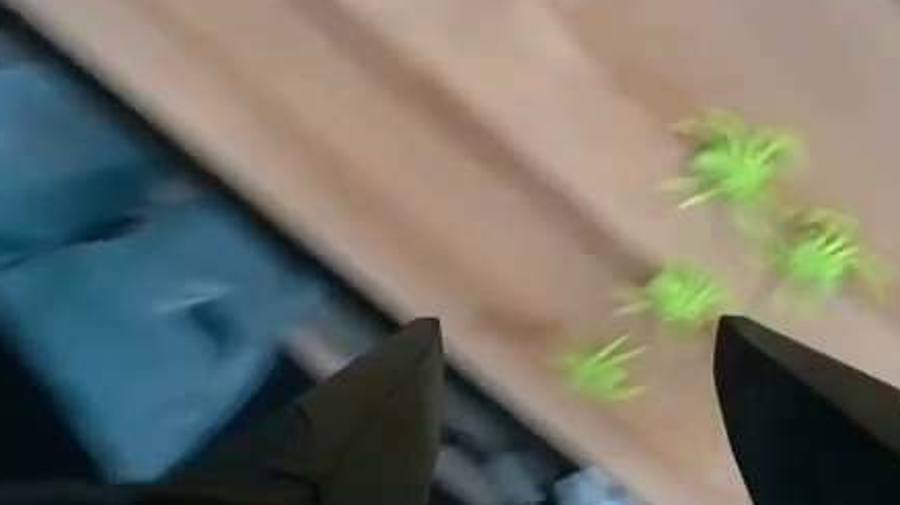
Query: If the camera pans left, will the lime green spider trinket at pixel x=822, y=261 drift toward the middle of the frame?
Options: yes | no
Result: no
Query: Which way does the lime green spider trinket at pixel x=822, y=261 slide in the picture if it's pulled toward the lime green Halloween decoration at pixel x=598, y=372, left or right?
Options: right | left
Result: left
